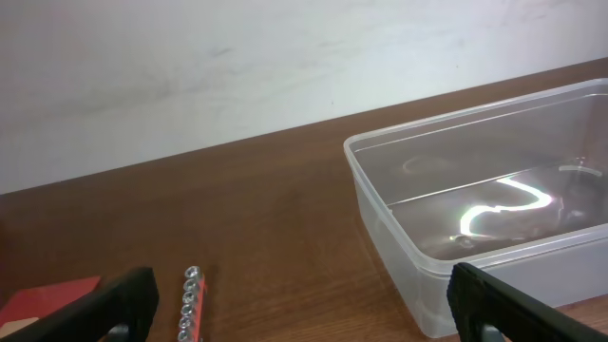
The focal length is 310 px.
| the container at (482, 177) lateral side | right |
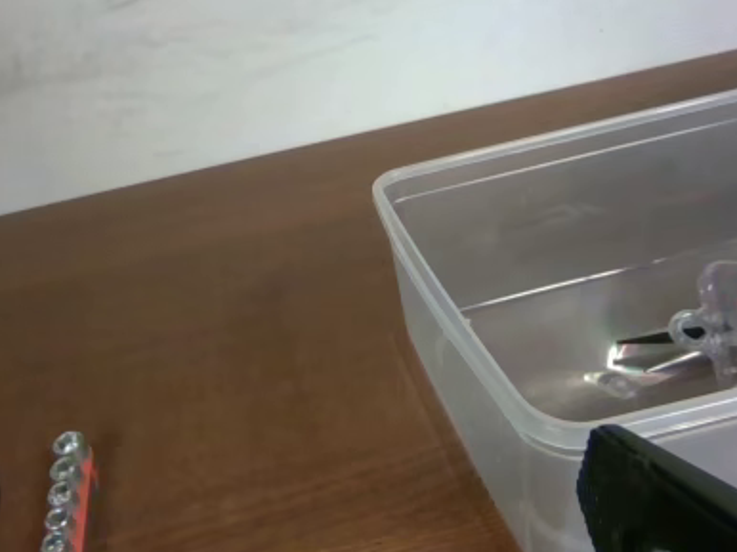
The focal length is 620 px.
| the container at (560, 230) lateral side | right |
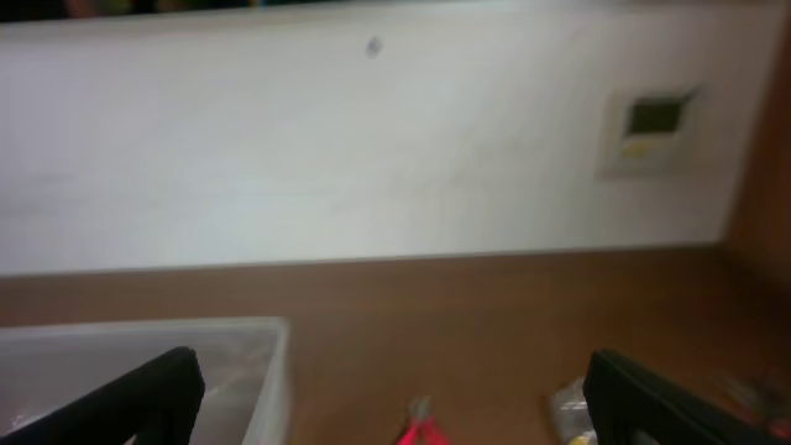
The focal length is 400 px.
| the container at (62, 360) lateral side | left |
